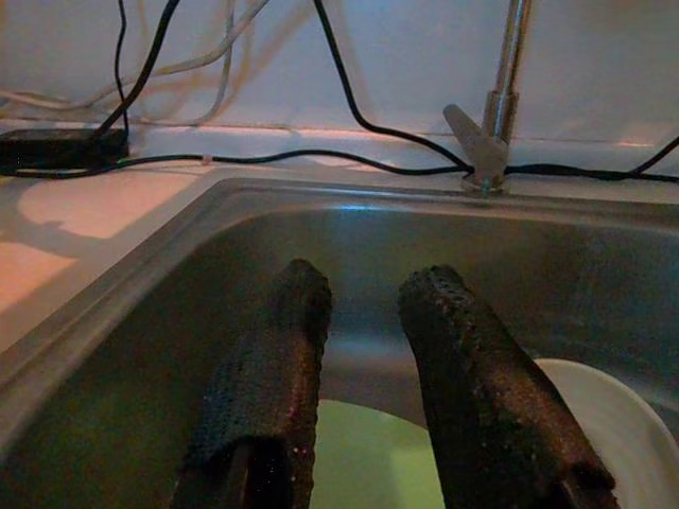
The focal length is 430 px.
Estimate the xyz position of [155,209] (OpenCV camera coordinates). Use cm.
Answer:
(-16.5, -3.4, 37.9)

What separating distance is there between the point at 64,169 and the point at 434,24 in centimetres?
41.1

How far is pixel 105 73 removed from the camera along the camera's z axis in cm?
45.6

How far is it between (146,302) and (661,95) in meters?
0.47

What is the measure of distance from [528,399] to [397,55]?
39.6 cm

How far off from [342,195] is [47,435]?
0.934 ft

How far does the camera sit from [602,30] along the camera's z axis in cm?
36.9

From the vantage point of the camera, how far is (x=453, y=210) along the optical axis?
1.247 ft

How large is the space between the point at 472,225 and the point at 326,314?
1.020 feet

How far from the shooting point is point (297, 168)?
46.1 cm

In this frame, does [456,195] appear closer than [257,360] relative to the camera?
No

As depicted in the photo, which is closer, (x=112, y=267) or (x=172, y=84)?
(x=112, y=267)

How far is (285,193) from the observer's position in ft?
1.33

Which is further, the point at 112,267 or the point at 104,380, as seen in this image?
the point at 112,267

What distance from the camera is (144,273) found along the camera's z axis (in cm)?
28.2

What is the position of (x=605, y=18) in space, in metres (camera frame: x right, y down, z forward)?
(0.229, -0.198, 0.365)

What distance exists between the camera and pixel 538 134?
0.43m

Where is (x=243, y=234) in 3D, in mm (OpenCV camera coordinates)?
(-82, -11, 363)

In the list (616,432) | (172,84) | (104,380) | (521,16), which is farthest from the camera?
(172,84)

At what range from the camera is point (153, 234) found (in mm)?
331

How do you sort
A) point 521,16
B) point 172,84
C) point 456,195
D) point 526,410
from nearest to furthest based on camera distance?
point 526,410 → point 521,16 → point 456,195 → point 172,84

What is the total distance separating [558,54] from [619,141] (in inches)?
4.29

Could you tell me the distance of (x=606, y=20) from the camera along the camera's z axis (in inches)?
14.39
